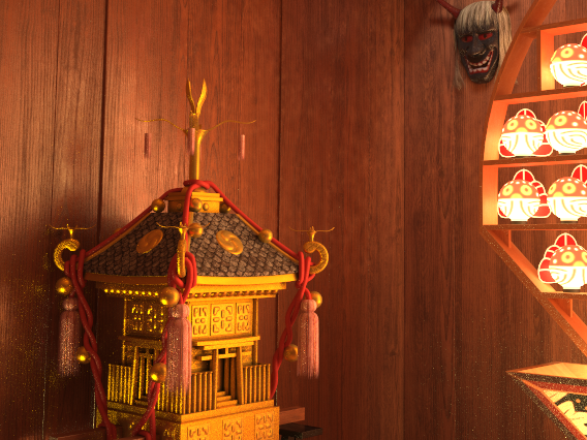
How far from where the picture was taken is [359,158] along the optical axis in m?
3.87

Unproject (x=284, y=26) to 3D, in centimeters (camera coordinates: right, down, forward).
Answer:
(-3, -76, 353)

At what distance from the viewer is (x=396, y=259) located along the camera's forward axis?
405cm

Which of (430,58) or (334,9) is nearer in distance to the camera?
(334,9)

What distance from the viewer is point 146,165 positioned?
3048mm

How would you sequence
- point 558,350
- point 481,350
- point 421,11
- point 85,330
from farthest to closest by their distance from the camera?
point 421,11, point 481,350, point 558,350, point 85,330

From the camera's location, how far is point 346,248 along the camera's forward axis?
380 cm

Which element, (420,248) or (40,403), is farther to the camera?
(420,248)

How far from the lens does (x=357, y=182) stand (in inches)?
152

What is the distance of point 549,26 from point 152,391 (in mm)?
1699

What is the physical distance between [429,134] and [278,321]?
3.73ft

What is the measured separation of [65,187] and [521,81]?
6.30ft

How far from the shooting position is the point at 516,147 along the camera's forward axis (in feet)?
9.93

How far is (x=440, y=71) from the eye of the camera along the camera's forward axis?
3984 millimetres

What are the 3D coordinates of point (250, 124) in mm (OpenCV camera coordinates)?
(-159, -357, 3402)

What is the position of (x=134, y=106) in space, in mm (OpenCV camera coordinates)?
(-519, -372, 3001)

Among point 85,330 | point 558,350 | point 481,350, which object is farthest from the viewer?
point 481,350

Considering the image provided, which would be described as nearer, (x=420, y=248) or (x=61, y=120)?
(x=61, y=120)

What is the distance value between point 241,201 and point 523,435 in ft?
4.84

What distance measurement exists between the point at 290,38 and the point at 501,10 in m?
0.92

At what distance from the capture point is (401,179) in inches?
161

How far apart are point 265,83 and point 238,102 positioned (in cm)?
17

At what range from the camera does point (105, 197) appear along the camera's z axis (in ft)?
9.58
